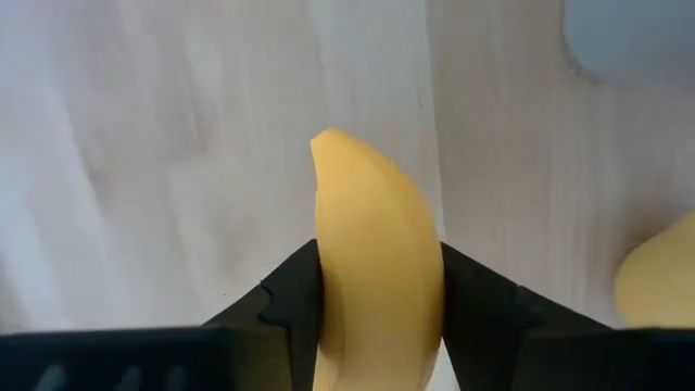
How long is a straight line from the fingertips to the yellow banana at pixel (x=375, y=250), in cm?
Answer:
2.4 cm
